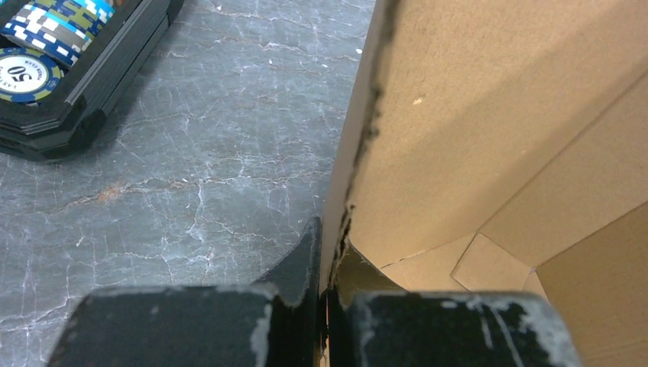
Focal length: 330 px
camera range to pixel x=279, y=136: 30.3 centimeters
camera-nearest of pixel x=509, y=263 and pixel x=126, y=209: Pixel x=126, y=209
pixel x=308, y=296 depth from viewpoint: 7.2 centimeters
